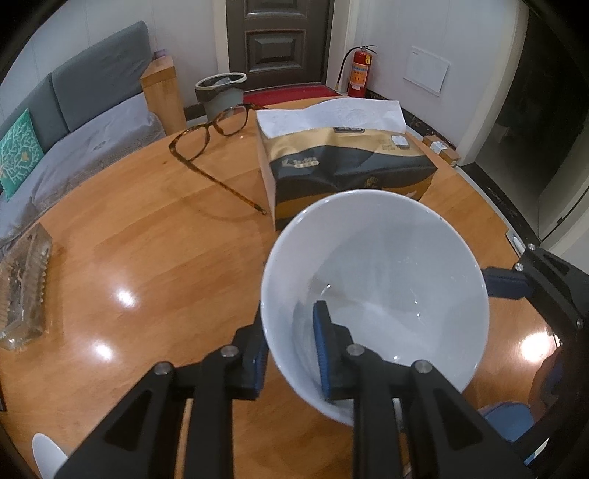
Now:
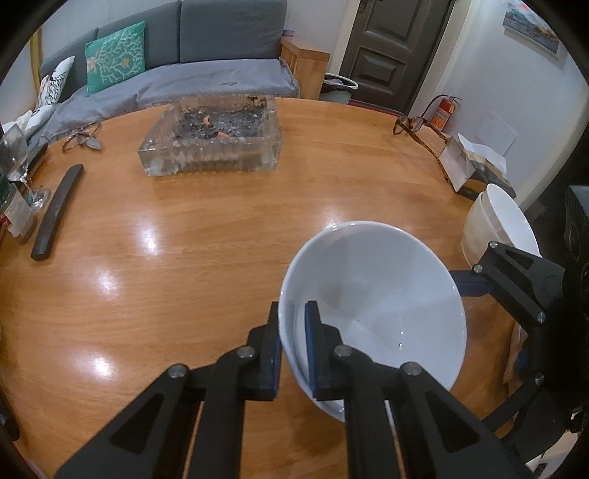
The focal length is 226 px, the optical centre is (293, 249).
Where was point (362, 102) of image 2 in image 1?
[268, 88]
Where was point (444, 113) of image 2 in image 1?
[361, 67]
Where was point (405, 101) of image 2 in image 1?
[319, 66]
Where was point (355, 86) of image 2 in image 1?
[243, 77]
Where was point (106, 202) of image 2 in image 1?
out of view
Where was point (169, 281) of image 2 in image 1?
out of view
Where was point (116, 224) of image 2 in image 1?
out of view
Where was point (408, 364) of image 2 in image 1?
on the gripper
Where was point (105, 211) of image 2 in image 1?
out of view
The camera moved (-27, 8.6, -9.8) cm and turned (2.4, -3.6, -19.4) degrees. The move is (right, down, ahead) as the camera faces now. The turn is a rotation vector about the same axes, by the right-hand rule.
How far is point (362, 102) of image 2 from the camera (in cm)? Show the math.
Match in image 1: (268, 88)
Lens distortion: too large to triangulate
Estimated depth ≈ 163.3 cm
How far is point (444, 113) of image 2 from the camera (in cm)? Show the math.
Match in image 1: (361, 67)
Lens distortion: too large to triangulate
Estimated depth ≈ 131.0 cm
